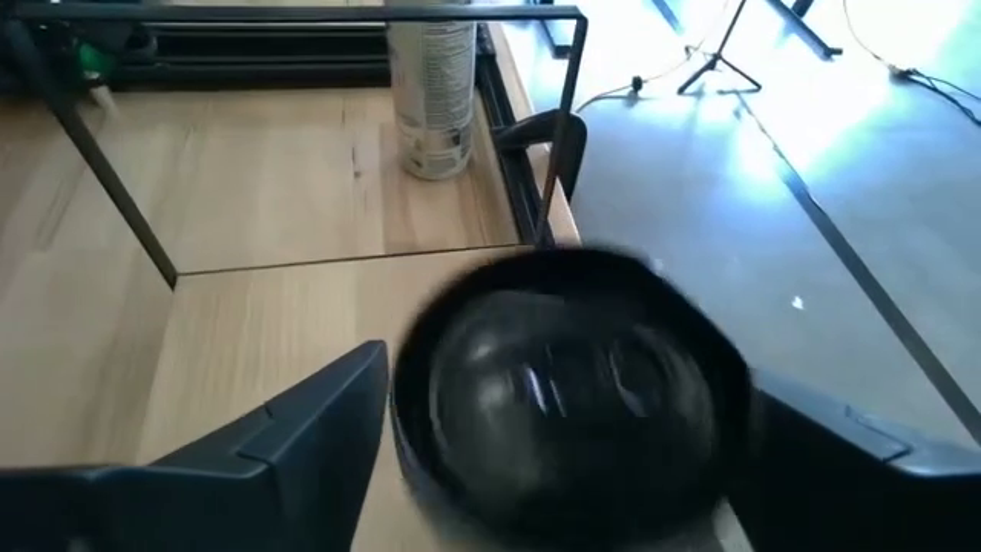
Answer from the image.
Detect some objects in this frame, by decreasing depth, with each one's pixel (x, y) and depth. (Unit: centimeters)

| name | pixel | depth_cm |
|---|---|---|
| black clamp | [540, 128] | 38.8 |
| white spray can | [433, 63] | 30.6 |

